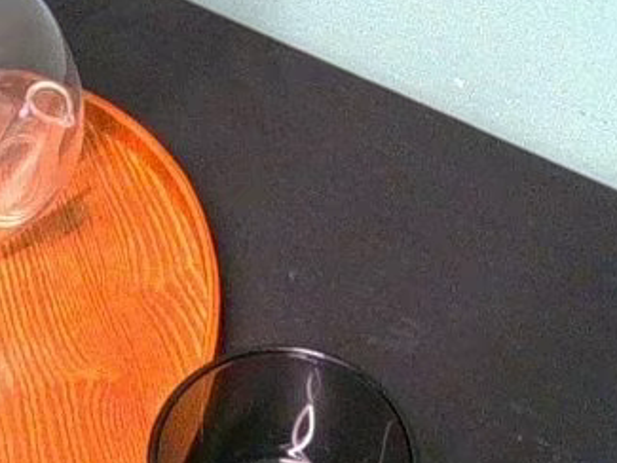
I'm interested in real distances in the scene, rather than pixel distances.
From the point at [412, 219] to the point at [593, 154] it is 9.3 cm.
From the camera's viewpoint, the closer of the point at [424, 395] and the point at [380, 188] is the point at [424, 395].
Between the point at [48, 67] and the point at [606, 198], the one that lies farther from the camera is the point at [606, 198].
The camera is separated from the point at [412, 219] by 32.4 cm.
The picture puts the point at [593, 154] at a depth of 35.0 cm.
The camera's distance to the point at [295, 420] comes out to 21.9 cm.
